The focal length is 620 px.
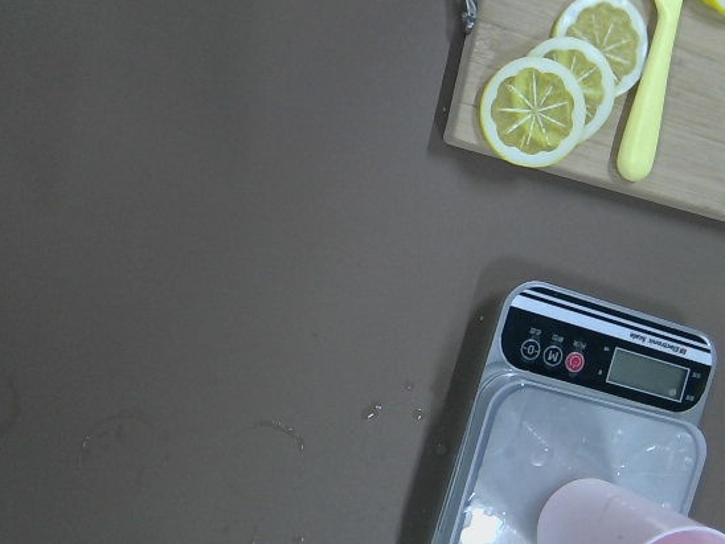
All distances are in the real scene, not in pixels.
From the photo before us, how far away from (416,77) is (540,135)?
75mm

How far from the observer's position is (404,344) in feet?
1.154

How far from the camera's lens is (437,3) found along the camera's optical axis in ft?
1.119

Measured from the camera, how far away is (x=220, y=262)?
329 mm

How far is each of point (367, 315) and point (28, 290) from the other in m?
0.174

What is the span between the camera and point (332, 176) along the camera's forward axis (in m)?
0.337

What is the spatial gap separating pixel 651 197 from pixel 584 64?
9.1 centimetres

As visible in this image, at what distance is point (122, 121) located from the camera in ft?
1.034

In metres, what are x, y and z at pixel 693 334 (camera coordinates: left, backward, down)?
(-0.200, -0.366, 0.038)

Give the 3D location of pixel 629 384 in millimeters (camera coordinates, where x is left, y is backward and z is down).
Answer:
(-158, -358, 67)

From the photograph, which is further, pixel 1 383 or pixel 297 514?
pixel 297 514

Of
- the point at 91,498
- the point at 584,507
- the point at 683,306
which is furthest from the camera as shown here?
the point at 683,306

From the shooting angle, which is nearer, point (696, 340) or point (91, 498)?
point (91, 498)

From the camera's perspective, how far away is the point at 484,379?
1.113ft

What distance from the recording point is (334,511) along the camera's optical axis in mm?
351

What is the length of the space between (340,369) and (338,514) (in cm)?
8.5

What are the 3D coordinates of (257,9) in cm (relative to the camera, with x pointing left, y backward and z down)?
(5.4, -32.4, -13.5)

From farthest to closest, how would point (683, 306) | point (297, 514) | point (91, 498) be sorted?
point (683, 306)
point (297, 514)
point (91, 498)

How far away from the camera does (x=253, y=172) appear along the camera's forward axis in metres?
0.329

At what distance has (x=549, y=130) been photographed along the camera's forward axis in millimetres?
333

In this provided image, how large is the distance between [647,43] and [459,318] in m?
0.188

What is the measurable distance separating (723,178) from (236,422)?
32.0 centimetres
